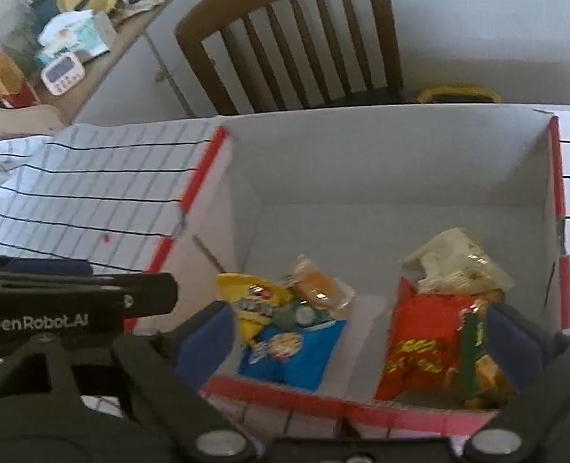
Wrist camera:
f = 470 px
**Do you think the spot at pixel (198, 49) or the spot at pixel (552, 225) is closer to the camera?**
spot at pixel (552, 225)

**Do you think the spot at pixel (546, 111) or the spot at pixel (0, 2) is closer to the camera?**
spot at pixel (546, 111)

**Do you think the spot at pixel (450, 262) or the spot at pixel (145, 119) is closer to the camera?**
spot at pixel (450, 262)

**Is the separation between the spot at pixel (486, 293) and the camera under 150 millimeters? (Y/N)**
N

